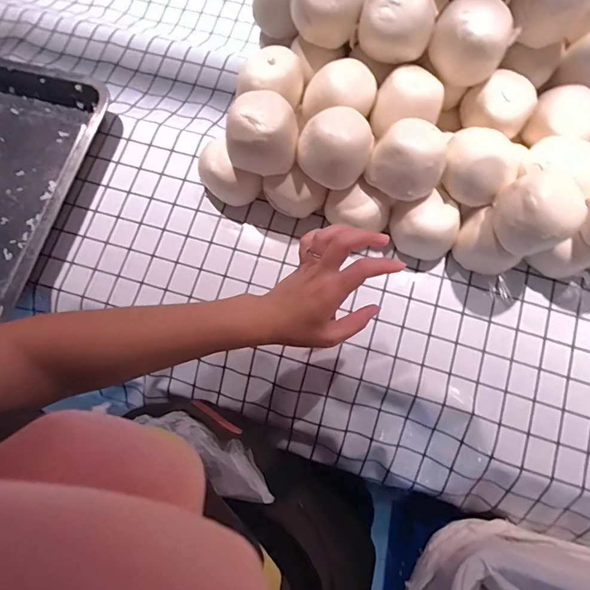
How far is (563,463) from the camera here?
491 mm

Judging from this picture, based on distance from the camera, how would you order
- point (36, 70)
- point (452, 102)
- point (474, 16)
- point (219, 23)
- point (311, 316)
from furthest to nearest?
1. point (219, 23)
2. point (36, 70)
3. point (452, 102)
4. point (474, 16)
5. point (311, 316)

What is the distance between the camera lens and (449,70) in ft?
1.629

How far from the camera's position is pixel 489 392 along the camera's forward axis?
515 millimetres

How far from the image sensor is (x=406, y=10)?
44.5 centimetres

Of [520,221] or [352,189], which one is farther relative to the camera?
[352,189]

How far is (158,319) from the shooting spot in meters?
0.398

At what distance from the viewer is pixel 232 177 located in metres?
0.556

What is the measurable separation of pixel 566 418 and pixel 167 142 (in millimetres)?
673

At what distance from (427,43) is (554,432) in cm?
49.8

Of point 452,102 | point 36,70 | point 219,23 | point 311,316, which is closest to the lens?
point 311,316

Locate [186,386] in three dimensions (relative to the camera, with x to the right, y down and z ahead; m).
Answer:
(-0.154, 0.130, 0.606)

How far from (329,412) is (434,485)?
166 millimetres

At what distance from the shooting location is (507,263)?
19.88 inches

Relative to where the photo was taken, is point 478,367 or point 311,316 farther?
point 478,367

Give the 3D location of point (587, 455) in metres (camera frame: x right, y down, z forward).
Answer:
(0.350, 0.192, 0.492)

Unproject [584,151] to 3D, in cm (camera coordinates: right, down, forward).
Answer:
(35.2, -17.4, 48.7)

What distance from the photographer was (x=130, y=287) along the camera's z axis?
59.5 centimetres

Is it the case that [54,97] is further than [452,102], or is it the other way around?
[54,97]

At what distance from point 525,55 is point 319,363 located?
0.467 meters

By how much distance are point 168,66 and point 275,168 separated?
38.1cm

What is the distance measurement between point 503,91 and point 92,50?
2.326 feet

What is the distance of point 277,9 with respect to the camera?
0.606m
